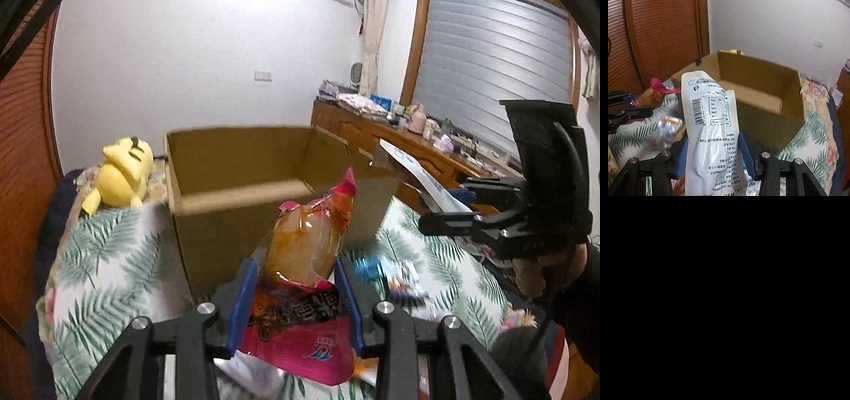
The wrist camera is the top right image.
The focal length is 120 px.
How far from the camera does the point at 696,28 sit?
99.9 centimetres

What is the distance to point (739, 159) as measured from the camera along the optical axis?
102 mm

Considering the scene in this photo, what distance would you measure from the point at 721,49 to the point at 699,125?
2256 mm

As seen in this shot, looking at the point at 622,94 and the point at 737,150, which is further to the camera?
the point at 622,94

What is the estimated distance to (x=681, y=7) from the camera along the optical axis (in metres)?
0.722

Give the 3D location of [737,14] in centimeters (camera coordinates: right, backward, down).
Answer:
(18.4, -158.8, -141.0)

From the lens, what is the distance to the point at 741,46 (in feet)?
6.343

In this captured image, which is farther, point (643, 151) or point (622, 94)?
point (643, 151)

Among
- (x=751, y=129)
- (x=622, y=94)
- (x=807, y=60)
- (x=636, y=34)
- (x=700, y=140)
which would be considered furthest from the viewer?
(x=807, y=60)

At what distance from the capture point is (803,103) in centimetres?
20.0

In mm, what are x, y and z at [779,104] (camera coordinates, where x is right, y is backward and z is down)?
(180, -381, 21)

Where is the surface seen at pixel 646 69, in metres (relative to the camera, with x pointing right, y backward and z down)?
(-0.599, -0.674, -0.219)

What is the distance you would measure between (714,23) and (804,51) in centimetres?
165.9

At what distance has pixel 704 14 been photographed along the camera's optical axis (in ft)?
5.289

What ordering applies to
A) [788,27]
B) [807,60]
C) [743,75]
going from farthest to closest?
1. [807,60]
2. [788,27]
3. [743,75]

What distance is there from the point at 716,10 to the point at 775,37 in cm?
112.2

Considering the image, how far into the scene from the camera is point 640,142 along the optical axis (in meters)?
0.228

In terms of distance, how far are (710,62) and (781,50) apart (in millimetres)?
1731

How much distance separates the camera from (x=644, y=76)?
26.50 inches

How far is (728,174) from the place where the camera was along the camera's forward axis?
8.9 cm

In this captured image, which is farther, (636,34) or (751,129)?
(636,34)

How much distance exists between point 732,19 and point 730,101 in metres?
2.063

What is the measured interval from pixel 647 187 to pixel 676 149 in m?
0.208
